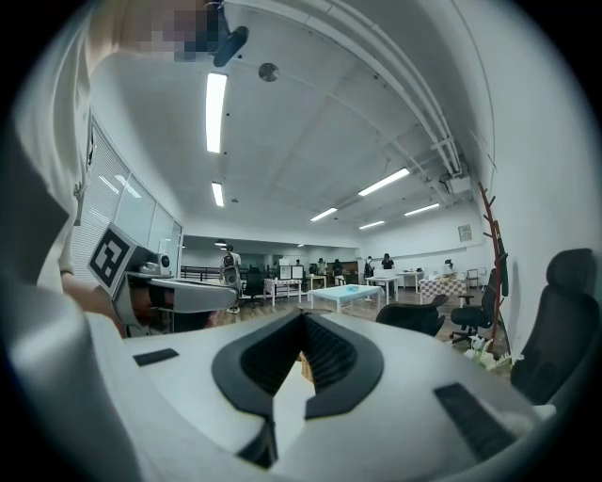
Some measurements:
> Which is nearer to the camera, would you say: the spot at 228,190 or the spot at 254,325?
Comparing the spot at 228,190 with the spot at 254,325, the nearer to the camera is the spot at 254,325.
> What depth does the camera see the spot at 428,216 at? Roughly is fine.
The camera's distance to the spot at 428,216 comes out to 441 cm.
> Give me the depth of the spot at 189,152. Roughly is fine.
The camera is separated from the spot at 189,152 by 231 cm.
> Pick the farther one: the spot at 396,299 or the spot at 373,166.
As for the spot at 396,299 and the spot at 373,166, the farther away is the spot at 396,299.
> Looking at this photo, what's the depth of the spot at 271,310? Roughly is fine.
The spot at 271,310 appears at a camera distance of 348 cm.
